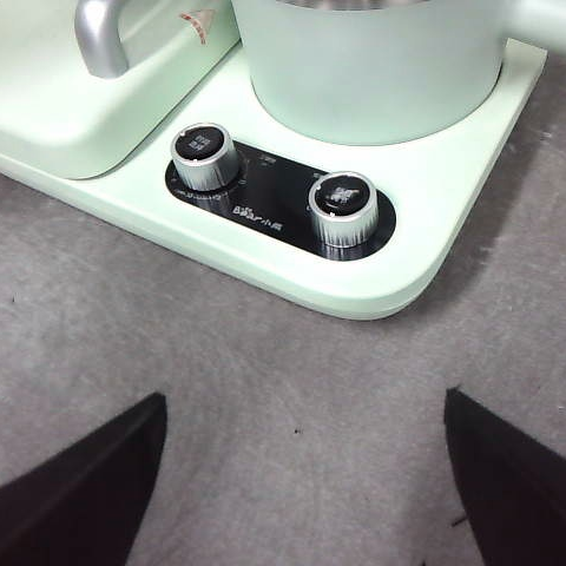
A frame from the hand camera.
Q: In order to align with the pot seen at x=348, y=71, should the arm translate left or right?
A: The lateral correction needed for the pot is to the right.
Q: What's the straight-line gap from fingertip to the knob seen at x=204, y=153?
A: The gap from the gripper tips to the knob seen at x=204, y=153 is around 19cm.
Q: For a student exercise: find the displacement, in the gripper frame, from the fingertips to the lid seen at x=7, y=83.
A: The end effector reaches the lid seen at x=7, y=83 with its fingertips after moving 17cm left, 7cm up and 23cm forward.
